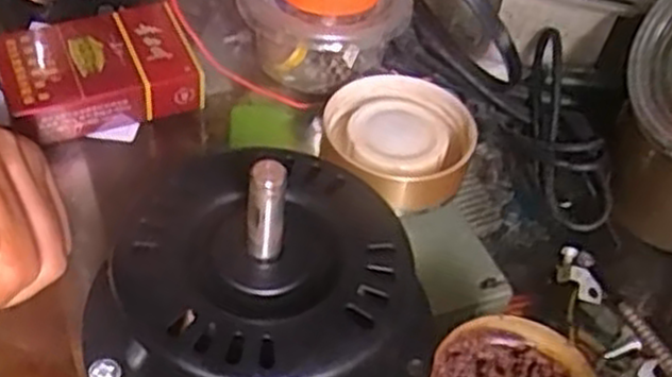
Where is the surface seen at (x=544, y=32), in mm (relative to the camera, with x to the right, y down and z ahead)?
(95, -72, 395)

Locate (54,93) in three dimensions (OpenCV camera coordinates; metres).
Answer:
(-0.123, -0.041, 0.352)

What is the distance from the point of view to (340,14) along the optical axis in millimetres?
382

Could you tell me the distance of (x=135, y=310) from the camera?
22.4cm

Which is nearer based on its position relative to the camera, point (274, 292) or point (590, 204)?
point (274, 292)

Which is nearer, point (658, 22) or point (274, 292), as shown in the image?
point (274, 292)

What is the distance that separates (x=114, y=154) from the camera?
1.221ft

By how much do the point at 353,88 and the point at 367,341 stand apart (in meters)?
0.171

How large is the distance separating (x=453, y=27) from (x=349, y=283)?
0.206 m

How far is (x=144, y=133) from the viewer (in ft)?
1.243

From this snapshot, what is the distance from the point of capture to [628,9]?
1.203 feet

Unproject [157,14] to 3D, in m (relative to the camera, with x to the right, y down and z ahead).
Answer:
(-0.086, -0.084, 0.394)

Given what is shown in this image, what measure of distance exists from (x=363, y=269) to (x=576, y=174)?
5.99 inches

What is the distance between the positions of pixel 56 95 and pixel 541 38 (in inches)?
8.81

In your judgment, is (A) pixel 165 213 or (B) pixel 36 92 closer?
(A) pixel 165 213

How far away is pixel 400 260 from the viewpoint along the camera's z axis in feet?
0.809

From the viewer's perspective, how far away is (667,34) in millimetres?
344

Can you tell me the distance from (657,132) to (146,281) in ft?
0.682

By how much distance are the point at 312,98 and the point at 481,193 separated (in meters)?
0.110

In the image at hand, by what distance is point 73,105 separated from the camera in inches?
13.96

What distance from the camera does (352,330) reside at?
22.6 centimetres
